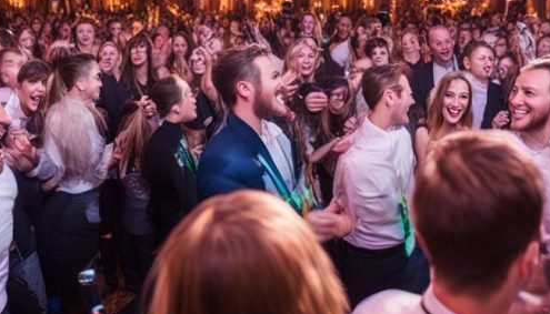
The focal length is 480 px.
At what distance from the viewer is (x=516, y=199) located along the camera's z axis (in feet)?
3.58

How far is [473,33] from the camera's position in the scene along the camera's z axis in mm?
10884

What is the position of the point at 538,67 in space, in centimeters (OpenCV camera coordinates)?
(141, -49, 264)

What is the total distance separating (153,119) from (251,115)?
76.5 inches

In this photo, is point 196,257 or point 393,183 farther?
point 393,183

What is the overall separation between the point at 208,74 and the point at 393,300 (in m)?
3.92

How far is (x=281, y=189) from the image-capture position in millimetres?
2513

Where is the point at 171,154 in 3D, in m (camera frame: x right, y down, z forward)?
(-0.70, -0.02, 3.24)

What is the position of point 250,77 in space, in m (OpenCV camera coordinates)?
(-0.13, -0.43, 2.54)

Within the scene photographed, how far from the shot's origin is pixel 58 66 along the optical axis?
354cm

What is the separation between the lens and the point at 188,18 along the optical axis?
62.5ft

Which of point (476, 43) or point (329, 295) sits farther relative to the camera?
point (476, 43)

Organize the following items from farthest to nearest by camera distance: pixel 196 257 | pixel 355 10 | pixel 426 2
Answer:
pixel 426 2 > pixel 355 10 > pixel 196 257

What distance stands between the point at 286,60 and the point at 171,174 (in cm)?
233

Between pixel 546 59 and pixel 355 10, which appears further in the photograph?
pixel 355 10

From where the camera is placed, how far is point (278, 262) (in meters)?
0.83

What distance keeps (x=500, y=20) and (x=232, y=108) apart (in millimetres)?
15681

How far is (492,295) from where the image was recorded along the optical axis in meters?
1.12

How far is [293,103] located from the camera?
13.9 ft

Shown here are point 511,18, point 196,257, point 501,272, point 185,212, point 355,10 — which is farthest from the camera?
point 355,10

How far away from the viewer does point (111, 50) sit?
537 cm

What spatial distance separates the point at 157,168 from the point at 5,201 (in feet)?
4.09

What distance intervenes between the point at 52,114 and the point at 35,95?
26.8 inches
